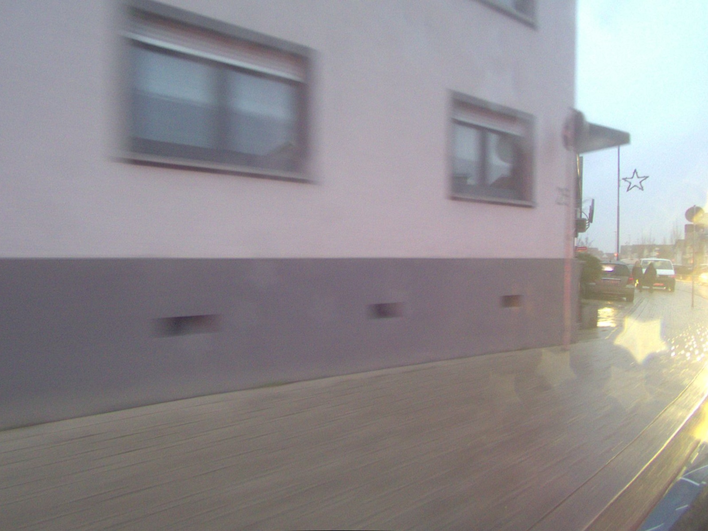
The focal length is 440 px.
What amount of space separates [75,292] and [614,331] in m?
9.31

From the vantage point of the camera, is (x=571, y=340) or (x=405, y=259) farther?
(x=571, y=340)

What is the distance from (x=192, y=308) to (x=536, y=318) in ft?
17.5

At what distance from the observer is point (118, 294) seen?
3742 millimetres

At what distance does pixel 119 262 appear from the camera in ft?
12.3

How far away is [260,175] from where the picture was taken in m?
4.49

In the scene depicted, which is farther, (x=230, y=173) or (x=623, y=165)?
(x=623, y=165)

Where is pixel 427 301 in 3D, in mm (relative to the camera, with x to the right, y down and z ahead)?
(948, 440, 5713)

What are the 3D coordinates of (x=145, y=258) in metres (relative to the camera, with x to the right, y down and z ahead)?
(-1.86, -0.06, 3.87)

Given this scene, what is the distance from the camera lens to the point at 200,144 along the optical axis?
4.29 metres

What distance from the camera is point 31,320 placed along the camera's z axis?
3.39 meters

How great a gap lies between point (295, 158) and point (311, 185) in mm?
349

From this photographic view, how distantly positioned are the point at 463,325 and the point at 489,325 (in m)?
0.52

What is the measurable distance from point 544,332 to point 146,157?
6.27 metres

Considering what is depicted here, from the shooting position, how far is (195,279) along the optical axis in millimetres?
4092

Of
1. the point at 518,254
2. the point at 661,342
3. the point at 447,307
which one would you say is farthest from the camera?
the point at 661,342

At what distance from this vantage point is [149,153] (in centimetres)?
386

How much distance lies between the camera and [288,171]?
4.61 metres

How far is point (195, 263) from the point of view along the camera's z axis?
161 inches

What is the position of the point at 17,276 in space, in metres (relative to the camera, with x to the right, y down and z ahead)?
(-2.63, 0.08, 3.35)

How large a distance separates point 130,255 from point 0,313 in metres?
1.01

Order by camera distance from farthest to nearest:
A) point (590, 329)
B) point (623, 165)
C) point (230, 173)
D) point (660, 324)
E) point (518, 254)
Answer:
point (623, 165) > point (660, 324) > point (590, 329) > point (518, 254) > point (230, 173)

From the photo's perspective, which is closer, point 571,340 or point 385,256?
point 385,256
